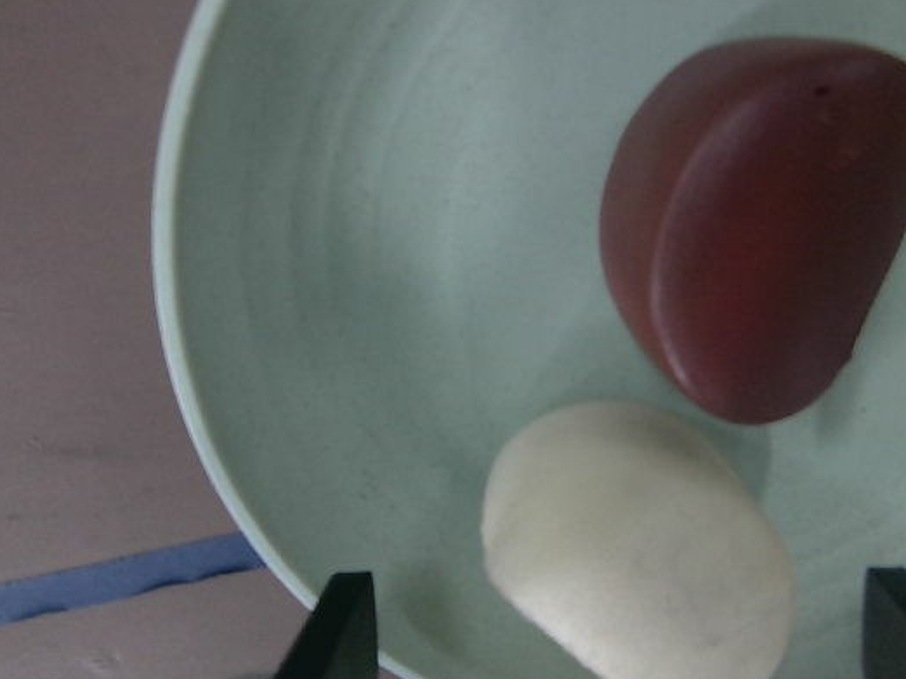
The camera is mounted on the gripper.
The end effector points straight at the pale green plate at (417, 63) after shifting 1 inch left and 4 inches up.
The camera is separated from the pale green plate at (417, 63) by 5 inches.
